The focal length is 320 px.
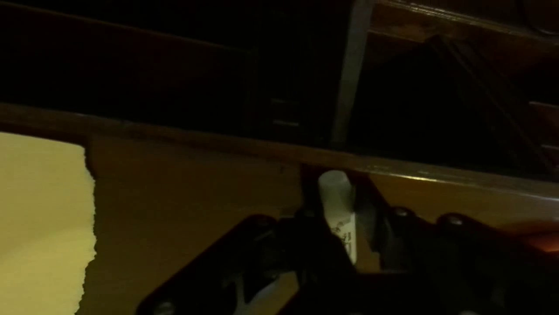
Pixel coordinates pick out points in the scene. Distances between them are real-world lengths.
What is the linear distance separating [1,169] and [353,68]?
0.576 feet

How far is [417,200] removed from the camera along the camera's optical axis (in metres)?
0.180

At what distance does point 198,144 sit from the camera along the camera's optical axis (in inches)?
5.96

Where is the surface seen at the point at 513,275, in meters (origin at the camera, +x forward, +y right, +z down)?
(0.099, 0.071, 0.036)

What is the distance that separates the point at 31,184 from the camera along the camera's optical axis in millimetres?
163

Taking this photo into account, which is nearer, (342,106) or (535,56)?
(342,106)

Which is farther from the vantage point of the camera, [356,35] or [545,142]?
[545,142]

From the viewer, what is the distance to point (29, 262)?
0.736 ft

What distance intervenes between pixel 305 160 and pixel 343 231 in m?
0.045

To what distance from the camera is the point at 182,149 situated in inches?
5.95

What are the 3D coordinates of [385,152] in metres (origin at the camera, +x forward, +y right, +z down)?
(0.172, 0.056, -0.004)

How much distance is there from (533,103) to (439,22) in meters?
0.137

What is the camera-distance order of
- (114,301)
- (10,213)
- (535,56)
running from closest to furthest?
1. (10,213)
2. (114,301)
3. (535,56)

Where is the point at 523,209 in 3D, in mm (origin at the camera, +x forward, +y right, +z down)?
(187, 141, 29)

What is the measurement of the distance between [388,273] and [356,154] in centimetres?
7.6

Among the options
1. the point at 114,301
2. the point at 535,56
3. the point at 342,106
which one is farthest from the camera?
the point at 535,56

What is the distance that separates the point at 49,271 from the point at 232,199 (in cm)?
16.2

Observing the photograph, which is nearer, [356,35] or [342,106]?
[356,35]

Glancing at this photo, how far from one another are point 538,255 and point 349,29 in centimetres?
10.5

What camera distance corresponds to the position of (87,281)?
253mm

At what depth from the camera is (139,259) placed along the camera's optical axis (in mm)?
228

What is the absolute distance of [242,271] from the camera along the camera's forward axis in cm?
10.1

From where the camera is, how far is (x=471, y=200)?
0.593 ft
